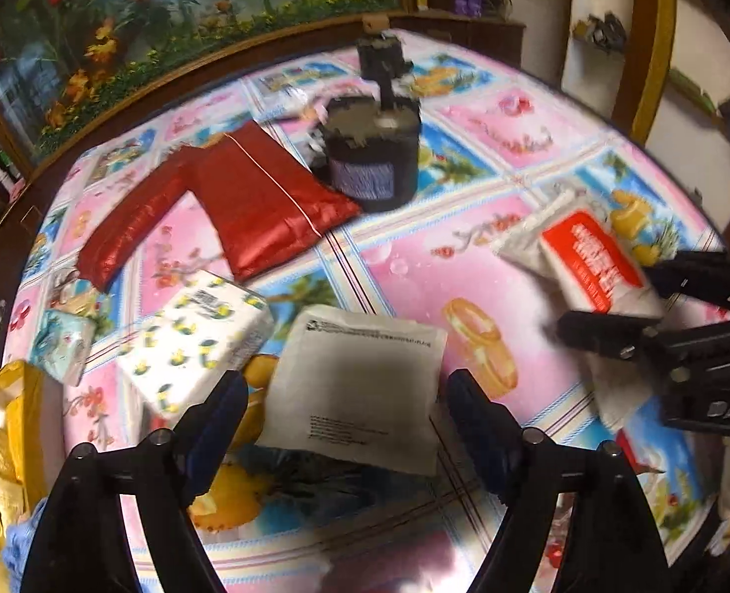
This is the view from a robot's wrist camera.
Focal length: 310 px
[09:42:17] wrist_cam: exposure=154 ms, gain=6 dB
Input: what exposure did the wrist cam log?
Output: the wrist cam logged an exposure of 154 ms.
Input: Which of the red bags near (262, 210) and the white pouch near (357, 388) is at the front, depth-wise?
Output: white pouch
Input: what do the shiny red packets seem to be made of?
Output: they look like they're made of foil or shiny plastic film.
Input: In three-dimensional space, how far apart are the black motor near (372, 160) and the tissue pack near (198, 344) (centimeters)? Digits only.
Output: 12.7
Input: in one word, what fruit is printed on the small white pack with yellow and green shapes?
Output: lemons
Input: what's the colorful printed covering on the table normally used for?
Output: it's used to protect and decorate the table.
